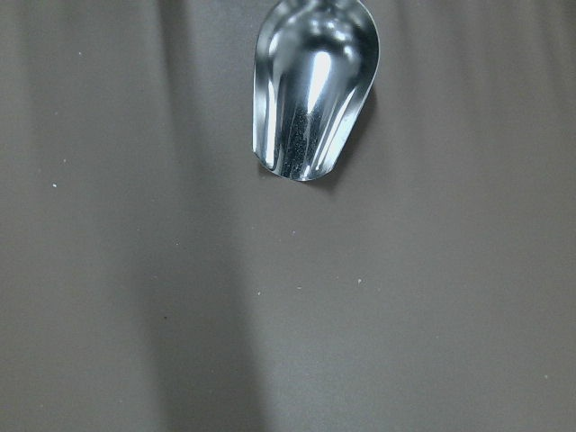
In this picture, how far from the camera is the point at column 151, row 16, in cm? Close to 36 centimetres.
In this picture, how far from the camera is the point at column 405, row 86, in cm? 36 centimetres or so.
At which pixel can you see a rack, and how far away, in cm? This image doesn't seem to have a rack in it.
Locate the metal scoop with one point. column 312, row 89
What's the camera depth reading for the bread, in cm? I'd need a view that shows the bread, and this one doesn't.
